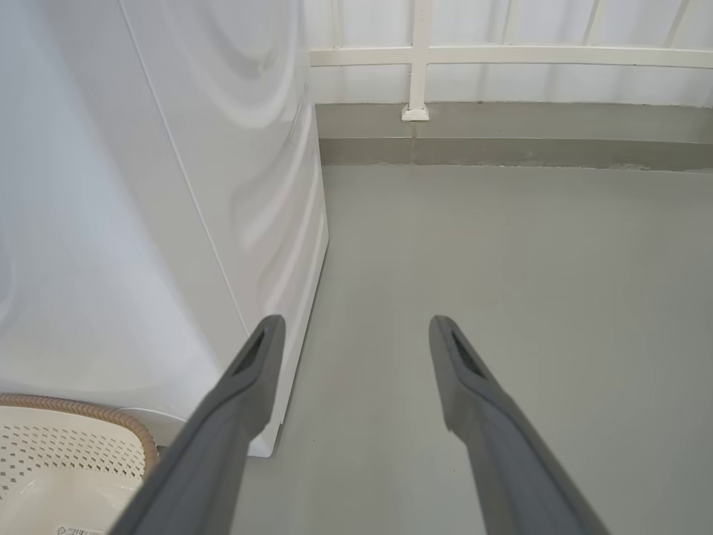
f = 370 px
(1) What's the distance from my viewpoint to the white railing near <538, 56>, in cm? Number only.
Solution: 85
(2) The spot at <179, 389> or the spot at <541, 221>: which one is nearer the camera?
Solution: spot at <179, 389>
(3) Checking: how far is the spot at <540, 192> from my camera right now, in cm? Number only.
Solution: 79
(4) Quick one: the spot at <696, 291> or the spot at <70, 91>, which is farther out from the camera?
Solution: spot at <696, 291>
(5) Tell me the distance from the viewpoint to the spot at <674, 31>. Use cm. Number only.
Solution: 81
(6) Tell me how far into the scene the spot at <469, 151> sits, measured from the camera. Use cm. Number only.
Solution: 88
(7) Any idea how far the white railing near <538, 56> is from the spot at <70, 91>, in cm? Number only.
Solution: 99
